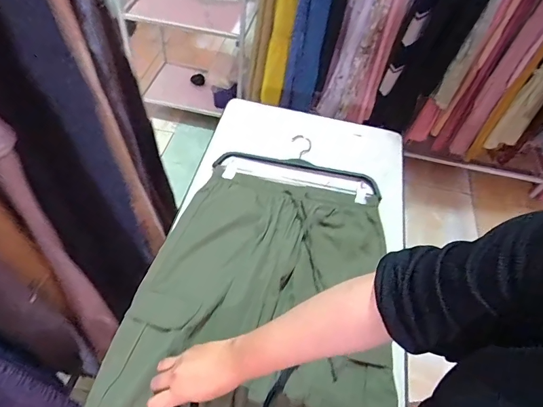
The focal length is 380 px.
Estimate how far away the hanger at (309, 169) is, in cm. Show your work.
Edges: (220, 156), (378, 188)
Actual span ≈ 36.3 cm
Span in the image = √((378 − 220)² + (188 − 156)²) = 161 px
Depth = focal length × actual span / span in the image = 380 × 36.3 / 161 = 85.7 cm
